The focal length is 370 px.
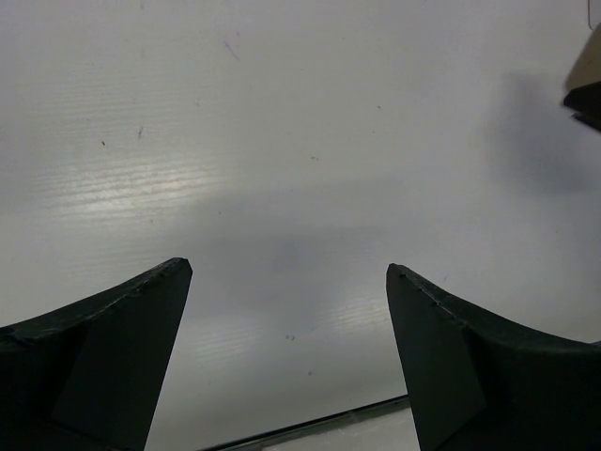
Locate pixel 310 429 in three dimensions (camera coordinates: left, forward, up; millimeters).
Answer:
(-9, 341, -187)

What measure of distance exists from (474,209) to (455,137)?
74mm

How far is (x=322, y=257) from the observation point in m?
0.330

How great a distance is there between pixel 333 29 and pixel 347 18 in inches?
0.68

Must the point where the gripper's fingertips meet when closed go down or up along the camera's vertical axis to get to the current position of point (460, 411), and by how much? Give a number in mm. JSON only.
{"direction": "down", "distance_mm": 23}

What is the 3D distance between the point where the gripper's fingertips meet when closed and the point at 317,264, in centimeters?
18.2

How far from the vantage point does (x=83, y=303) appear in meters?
0.096

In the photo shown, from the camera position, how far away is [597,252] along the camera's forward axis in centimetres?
41.5

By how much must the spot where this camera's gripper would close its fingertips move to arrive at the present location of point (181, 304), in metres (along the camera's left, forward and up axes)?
(0.041, -0.003, -0.014)

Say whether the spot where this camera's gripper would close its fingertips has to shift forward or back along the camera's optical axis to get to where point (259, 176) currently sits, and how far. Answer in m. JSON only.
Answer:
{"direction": "forward", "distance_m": 0.161}

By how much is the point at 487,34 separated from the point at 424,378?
1.231 ft

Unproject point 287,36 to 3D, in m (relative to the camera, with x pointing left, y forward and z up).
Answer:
(0.011, 0.308, 0.162)

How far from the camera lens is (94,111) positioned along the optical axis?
275 millimetres

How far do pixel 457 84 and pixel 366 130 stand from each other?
0.107m

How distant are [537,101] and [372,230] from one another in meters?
0.227

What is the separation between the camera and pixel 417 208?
351 millimetres

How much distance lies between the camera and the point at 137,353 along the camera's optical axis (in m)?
0.107

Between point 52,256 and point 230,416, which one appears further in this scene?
point 230,416

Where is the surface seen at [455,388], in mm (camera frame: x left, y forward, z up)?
(-35, 83, -36)

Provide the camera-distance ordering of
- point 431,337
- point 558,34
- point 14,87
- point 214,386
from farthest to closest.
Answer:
point 558,34
point 214,386
point 14,87
point 431,337

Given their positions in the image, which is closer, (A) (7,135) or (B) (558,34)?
(A) (7,135)

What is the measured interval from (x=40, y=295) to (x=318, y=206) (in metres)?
0.228

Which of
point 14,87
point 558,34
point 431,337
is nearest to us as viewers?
point 431,337

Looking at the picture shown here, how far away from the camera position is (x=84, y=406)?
8.1 centimetres

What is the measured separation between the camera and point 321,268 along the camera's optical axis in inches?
13.01

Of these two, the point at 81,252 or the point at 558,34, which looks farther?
the point at 558,34

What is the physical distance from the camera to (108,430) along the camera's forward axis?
3.60 inches
